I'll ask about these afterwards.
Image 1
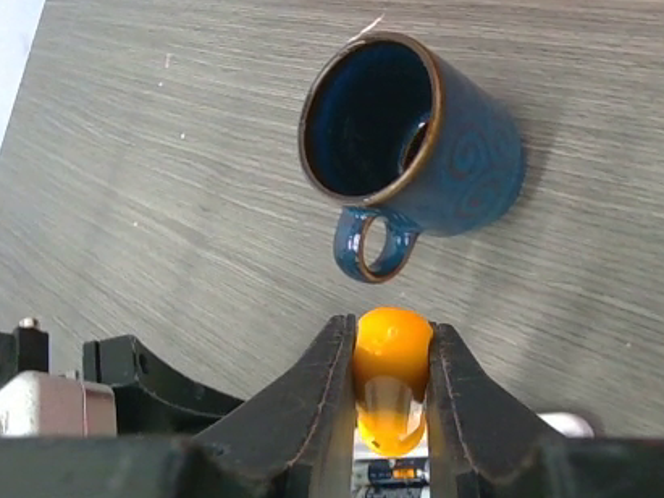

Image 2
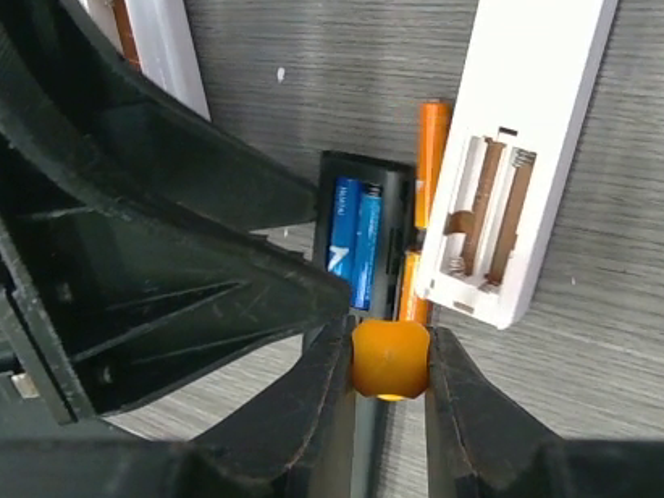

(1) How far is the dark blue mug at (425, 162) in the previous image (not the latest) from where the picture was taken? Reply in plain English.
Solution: It's roughly 20.4 centimeters from the lens.
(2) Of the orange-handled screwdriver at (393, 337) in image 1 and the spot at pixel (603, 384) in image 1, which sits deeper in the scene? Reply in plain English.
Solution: That's the spot at pixel (603, 384) in image 1.
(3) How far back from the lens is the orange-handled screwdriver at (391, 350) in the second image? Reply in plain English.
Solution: Roughly 12.1 centimeters.
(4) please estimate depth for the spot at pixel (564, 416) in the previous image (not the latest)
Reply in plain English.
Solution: 23.2 centimeters.
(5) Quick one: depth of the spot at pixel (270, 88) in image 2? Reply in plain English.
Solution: I'd estimate 25.1 centimeters.
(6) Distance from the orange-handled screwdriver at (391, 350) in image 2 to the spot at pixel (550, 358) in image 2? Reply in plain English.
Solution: I'd say 10.9 centimeters.
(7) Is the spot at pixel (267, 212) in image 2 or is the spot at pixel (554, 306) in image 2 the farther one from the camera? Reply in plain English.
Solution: The spot at pixel (267, 212) in image 2 is more distant.
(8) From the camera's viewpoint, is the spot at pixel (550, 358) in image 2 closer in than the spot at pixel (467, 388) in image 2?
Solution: Nope.
